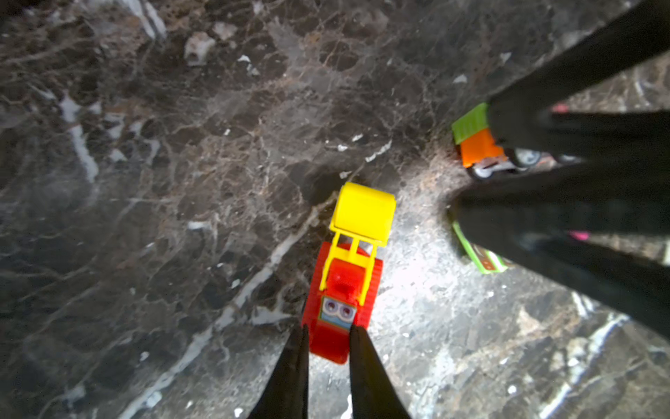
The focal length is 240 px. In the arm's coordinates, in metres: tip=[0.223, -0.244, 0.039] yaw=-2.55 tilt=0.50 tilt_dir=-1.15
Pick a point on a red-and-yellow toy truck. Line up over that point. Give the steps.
Red-and-yellow toy truck: pixel (347, 272)
Spot straight below the gripper: (329, 336)
Gap right in the picture ≈ 0.007 m
Gap up in the picture ≈ 0.025 m
Picture right, in the arm's axes = (cos(yaw), sin(yaw)) = (cos(-2.55), sin(-2.55)) = (-0.830, -0.558)
Picture up, in the arm's axes = (-sin(yaw), cos(yaw)) = (0.558, -0.830)
Move = gap right · picture right + gap up · picture up = 0.007 · (-0.830, -0.558) + 0.025 · (0.558, -0.830) = (0.008, -0.025) m
Goal = tip + move = (0.223, -0.244) + (0.008, -0.025) = (0.231, -0.269) m
Distance to move = √(0.008² + (-0.025)²) = 0.026 m
Lined up already (within 0.02 m)? 0.026 ≥ 0.02, so no
